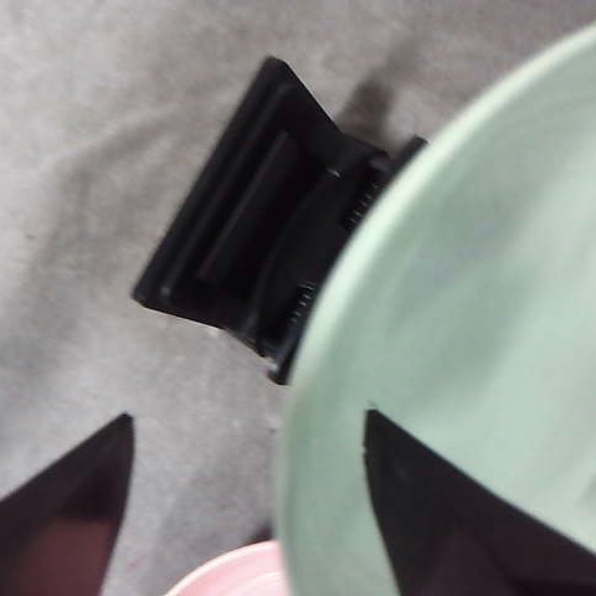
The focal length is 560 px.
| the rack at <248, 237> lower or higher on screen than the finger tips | Higher. |
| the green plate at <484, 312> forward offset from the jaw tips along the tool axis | 4 cm. |
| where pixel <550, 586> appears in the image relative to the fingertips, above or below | Below. |
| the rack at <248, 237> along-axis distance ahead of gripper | 15 cm. |
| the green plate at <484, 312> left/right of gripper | Right. |
